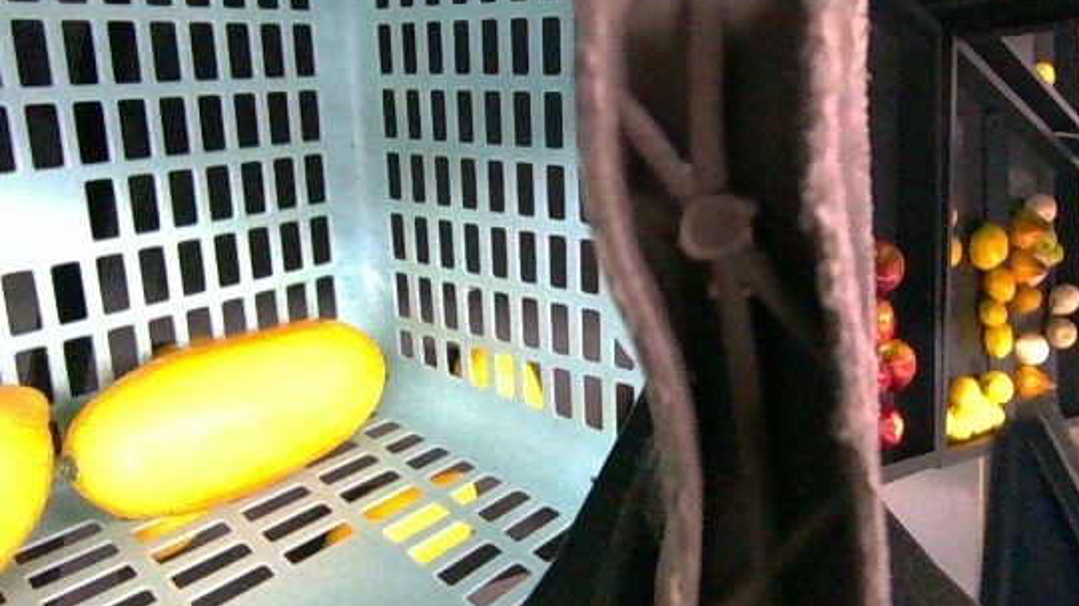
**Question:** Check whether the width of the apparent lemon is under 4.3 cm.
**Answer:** no

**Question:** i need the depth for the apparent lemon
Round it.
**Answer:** The distance from the camera to the apparent lemon is 27 cm.

